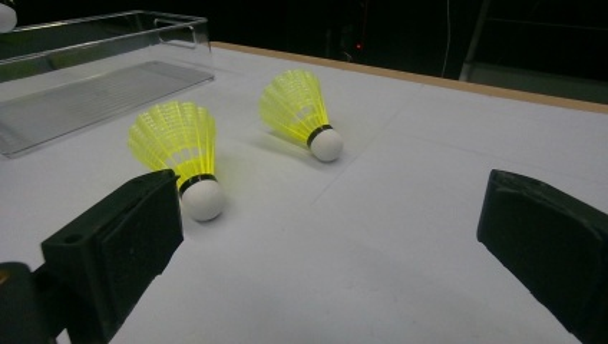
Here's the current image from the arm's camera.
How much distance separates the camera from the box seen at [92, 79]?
That's 31.6 cm.
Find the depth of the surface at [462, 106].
Around 35.2 cm.
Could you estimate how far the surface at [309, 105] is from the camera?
Depth: 26.0 cm.
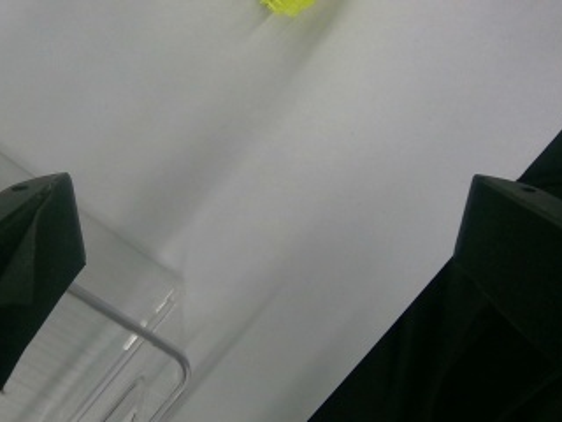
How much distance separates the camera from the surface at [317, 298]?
That's 22.1 cm.
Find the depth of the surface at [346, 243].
Around 21.9 cm.
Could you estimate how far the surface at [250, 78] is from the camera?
Depth: 18.7 cm.
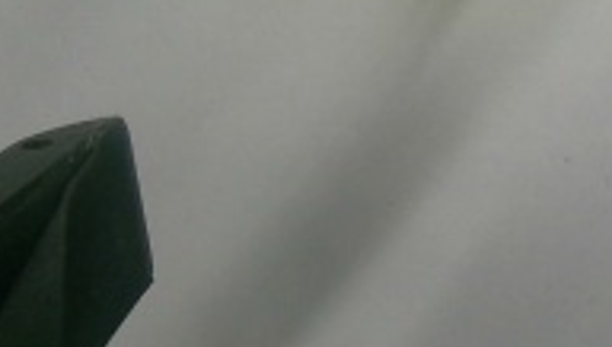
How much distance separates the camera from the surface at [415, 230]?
That's 16.6 cm.
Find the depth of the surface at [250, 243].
Around 16.6 cm.
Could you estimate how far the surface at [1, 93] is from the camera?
Depth: 15.9 cm.
